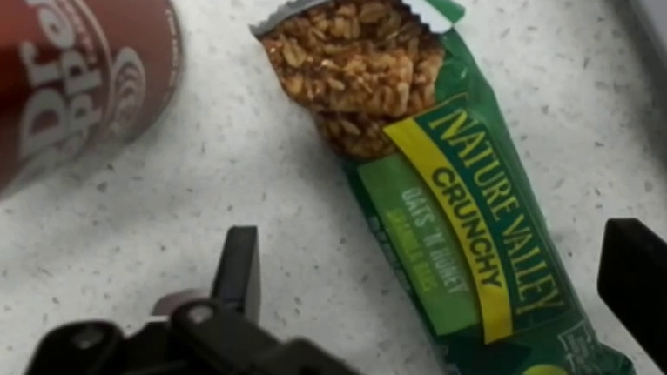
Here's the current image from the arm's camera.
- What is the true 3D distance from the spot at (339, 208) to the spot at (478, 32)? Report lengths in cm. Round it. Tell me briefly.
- About 6 centimetres.
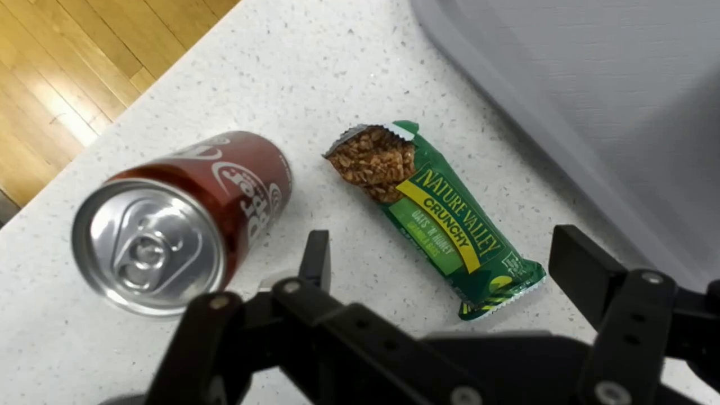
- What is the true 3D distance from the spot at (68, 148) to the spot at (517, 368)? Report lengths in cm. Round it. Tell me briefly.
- About 137 centimetres.
